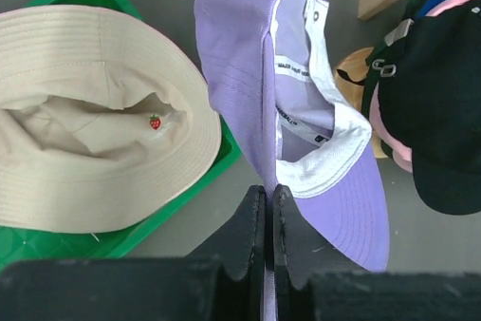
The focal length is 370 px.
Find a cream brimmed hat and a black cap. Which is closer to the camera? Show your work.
Cream brimmed hat: at (88, 123), depth ~ 38.8 cm
Black cap: at (472, 97), depth ~ 29.3 cm
Depths: 29.3 < 38.8
Closer: black cap
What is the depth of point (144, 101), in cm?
40.4
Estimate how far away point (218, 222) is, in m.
0.459
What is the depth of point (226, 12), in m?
0.174
